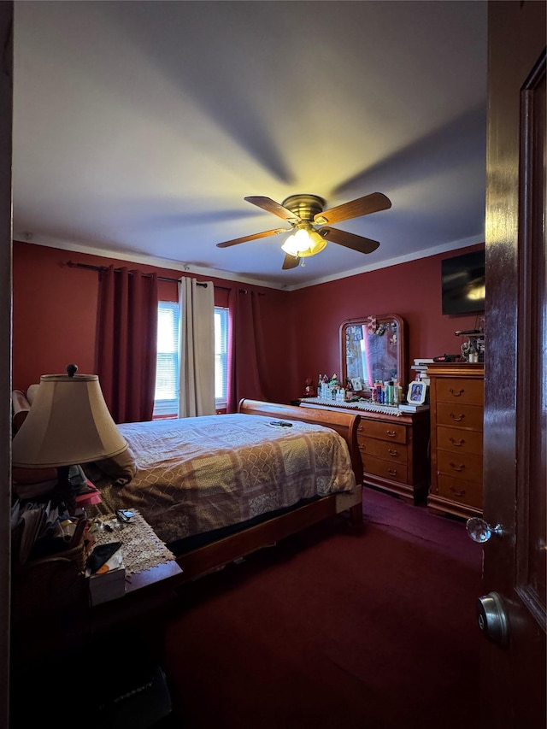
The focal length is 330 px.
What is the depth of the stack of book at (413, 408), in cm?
316.6
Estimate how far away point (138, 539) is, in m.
1.23
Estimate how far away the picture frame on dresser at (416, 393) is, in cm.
337.3
